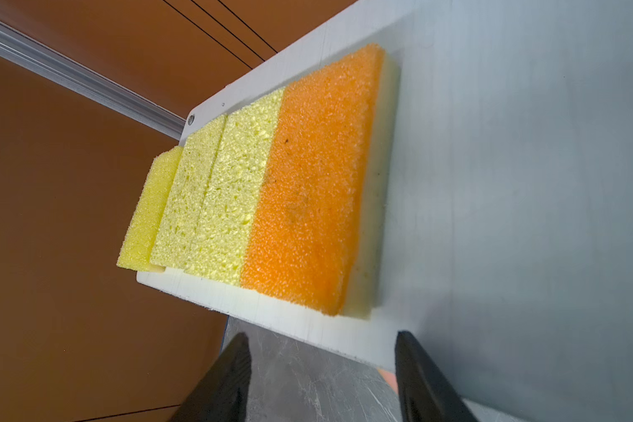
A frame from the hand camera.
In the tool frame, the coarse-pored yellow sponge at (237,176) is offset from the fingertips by two inches left, zero inches up and four inches forward.
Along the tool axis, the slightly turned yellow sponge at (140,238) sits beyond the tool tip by six inches.
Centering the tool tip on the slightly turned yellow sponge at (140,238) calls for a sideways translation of seven inches left.
